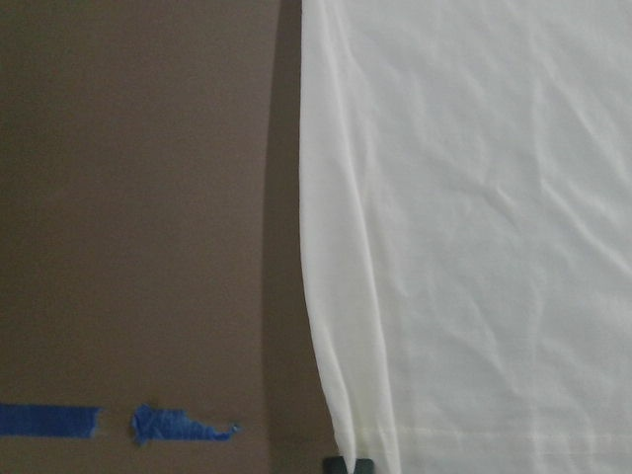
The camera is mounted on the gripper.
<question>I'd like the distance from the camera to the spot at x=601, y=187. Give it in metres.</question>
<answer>0.224m</answer>
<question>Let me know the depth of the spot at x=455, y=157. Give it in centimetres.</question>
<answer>20.8cm</answer>
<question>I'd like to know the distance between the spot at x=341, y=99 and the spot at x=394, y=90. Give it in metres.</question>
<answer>0.026m</answer>
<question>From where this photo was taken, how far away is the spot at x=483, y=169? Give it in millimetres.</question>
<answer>210mm</answer>
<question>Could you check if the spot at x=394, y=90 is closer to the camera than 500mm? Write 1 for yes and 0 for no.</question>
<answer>1</answer>
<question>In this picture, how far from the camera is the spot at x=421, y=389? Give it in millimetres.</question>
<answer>186mm</answer>
